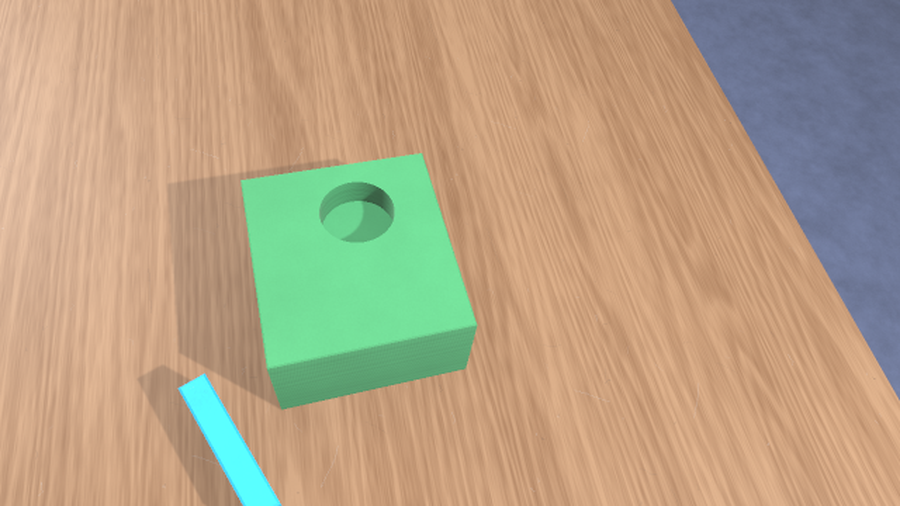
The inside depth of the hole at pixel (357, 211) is 0.5 inches.
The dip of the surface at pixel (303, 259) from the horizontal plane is 0 degrees.
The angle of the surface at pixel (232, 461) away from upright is 90 degrees.
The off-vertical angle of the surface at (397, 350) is 0 degrees.
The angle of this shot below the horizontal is 57 degrees.
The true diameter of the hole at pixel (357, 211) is 1.2 inches.
